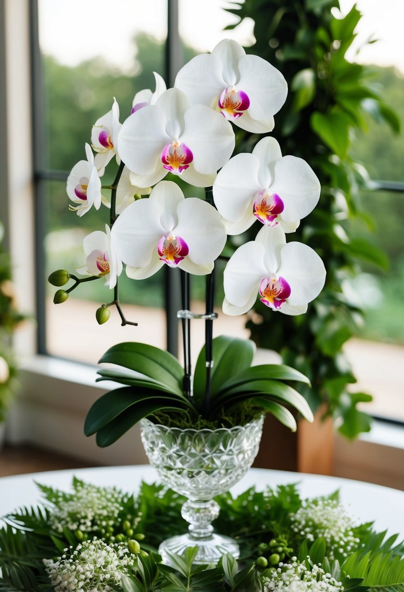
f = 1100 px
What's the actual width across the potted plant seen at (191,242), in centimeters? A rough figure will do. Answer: Probably around 25 centimeters.
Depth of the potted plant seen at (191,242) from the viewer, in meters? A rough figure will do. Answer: Looks like 0.99 meters.
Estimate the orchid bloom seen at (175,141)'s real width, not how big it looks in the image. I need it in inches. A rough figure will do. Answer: The orchid bloom seen at (175,141): about 4 inches.
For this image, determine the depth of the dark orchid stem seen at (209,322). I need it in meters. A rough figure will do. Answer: It's roughly 1.09 meters from the lens.
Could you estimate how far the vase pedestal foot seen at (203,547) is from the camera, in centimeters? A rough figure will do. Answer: It's about 113 centimeters away.
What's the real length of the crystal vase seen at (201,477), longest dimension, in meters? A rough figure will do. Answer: close to 0.13 meters
